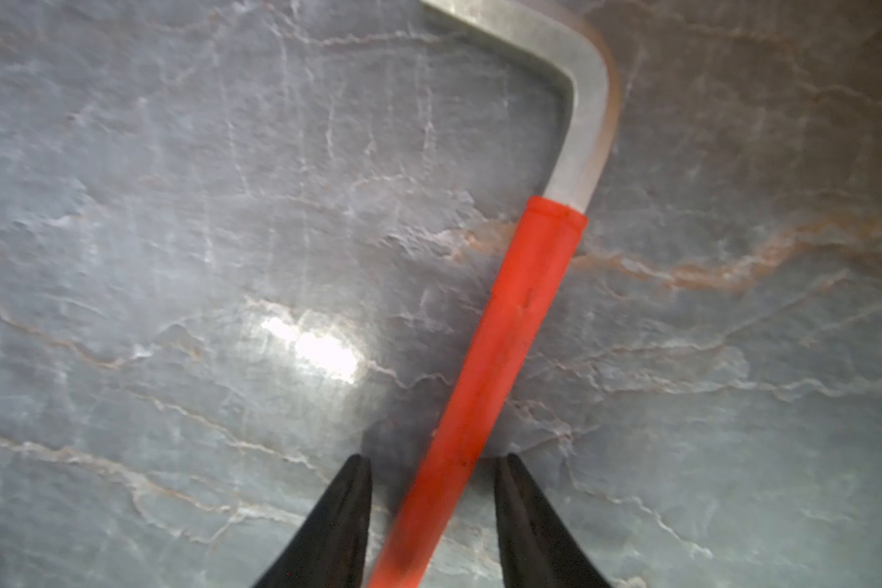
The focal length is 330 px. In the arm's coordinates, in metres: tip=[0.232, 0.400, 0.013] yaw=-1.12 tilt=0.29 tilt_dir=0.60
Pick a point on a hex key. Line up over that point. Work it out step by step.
Hex key: at (507, 332)
Going straight down, the gripper lands at: (430, 478)
Gap right in the image ≈ 0.018 m
Gap up in the image ≈ 0.045 m
Image right, in the arm's axes = (cos(yaw), sin(yaw)) = (cos(-1.12), sin(-1.12)) = (0.436, -0.900)
Image up, in the arm's axes = (-sin(yaw), cos(yaw)) = (0.900, 0.436)
Move = gap right × image right + gap up × image up = 0.018 × (0.436, -0.900) + 0.045 × (0.900, 0.436) = (0.048, 0.003) m
Goal = tip + move = (0.232, 0.400) + (0.048, 0.003) = (0.280, 0.403) m
Distance to move = √(0.048² + 0.003²) = 0.048 m
Lined up to begin with (within 0.02 m)? 0.048 ≥ 0.02, so no
